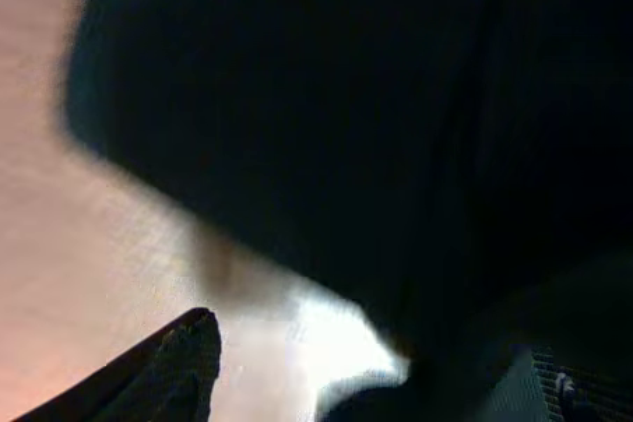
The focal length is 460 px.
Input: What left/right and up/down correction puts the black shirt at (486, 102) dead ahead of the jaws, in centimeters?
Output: 2.3 right / 4.4 up
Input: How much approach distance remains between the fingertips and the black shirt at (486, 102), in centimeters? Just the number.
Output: 1.7
